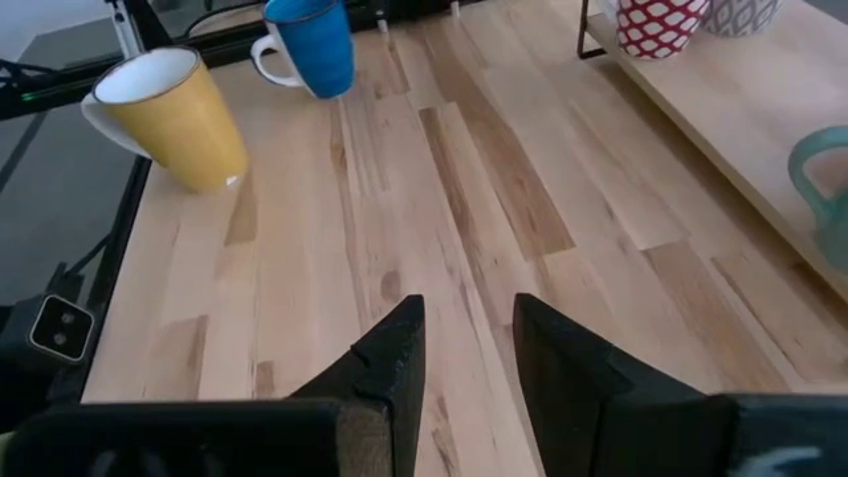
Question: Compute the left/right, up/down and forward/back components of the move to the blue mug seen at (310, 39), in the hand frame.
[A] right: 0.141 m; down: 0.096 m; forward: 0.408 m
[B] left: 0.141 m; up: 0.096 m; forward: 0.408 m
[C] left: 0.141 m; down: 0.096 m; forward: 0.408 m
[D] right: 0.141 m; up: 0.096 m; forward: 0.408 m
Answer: [B] left: 0.141 m; up: 0.096 m; forward: 0.408 m

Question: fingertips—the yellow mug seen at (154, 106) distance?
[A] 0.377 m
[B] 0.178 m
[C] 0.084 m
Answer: [A] 0.377 m

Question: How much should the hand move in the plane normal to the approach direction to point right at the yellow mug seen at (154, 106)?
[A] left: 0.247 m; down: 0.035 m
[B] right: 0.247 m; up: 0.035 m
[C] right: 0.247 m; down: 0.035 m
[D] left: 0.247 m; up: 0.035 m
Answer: [D] left: 0.247 m; up: 0.035 m

